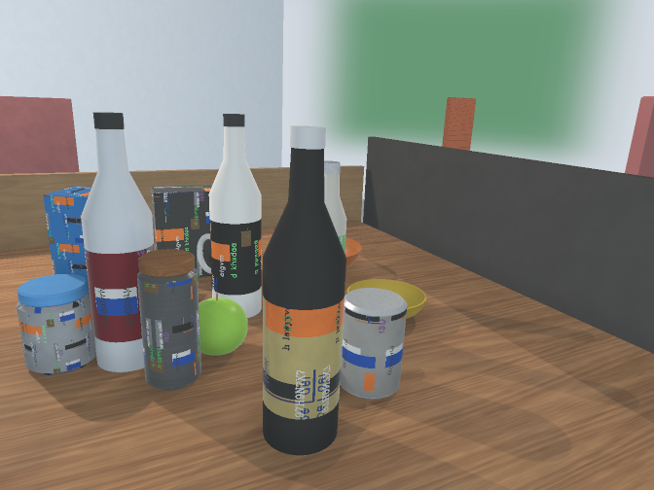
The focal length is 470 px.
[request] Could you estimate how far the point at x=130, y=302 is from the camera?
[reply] 555 mm.
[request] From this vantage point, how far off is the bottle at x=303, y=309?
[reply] 407 mm.
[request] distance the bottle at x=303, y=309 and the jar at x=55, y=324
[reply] 320 mm.
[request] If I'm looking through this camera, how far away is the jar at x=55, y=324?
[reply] 542 mm.
